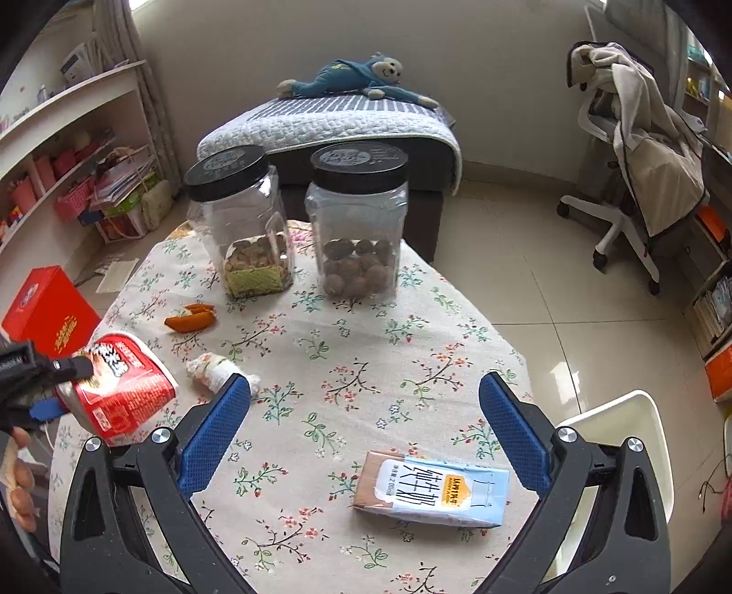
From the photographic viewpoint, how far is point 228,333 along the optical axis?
0.294m

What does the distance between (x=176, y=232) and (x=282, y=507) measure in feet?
1.607

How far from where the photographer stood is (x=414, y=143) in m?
0.439

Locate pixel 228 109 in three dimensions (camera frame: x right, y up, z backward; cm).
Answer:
(-56.0, 76.7, -85.3)

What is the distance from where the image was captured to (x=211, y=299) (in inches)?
12.94

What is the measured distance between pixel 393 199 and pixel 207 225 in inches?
7.29

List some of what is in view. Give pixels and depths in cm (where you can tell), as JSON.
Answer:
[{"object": "light blue milk carton", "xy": [433, 491], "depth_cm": 16.8}, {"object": "orange peel", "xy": [190, 318], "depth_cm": 28.7}, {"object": "crumpled white wrapper", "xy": [215, 373], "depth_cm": 23.7}, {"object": "red box", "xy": [46, 311]}]

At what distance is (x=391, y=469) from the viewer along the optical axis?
18.1 centimetres

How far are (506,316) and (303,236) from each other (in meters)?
0.505

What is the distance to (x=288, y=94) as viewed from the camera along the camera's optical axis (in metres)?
0.634

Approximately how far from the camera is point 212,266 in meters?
0.363

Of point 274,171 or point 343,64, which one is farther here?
point 343,64

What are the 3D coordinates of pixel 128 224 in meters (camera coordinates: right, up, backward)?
(-1.002, 0.317, -0.846)

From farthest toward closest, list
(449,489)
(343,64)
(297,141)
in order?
(343,64), (297,141), (449,489)

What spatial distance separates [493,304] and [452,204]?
1.516ft

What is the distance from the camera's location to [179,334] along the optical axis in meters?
0.290

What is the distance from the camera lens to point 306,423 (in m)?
0.235

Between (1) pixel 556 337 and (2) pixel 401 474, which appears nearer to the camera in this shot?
(2) pixel 401 474
